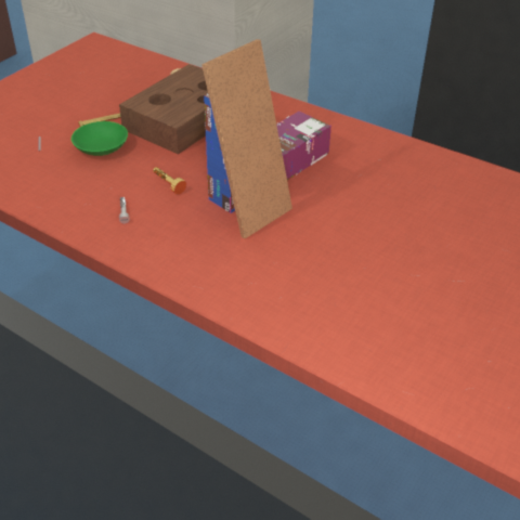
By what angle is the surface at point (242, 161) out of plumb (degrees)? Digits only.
16
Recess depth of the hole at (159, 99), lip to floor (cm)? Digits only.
1.4
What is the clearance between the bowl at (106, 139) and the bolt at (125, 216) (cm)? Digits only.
11.4
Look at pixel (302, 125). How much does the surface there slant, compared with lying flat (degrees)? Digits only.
0
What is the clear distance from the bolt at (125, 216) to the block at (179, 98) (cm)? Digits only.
14.8
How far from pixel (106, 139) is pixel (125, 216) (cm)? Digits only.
22.9
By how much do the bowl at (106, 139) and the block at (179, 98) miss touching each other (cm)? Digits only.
1.6
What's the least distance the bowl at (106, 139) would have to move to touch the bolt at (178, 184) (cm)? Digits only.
8.1
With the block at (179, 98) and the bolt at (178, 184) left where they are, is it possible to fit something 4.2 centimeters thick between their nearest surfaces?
yes
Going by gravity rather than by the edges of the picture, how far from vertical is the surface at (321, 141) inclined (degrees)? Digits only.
0
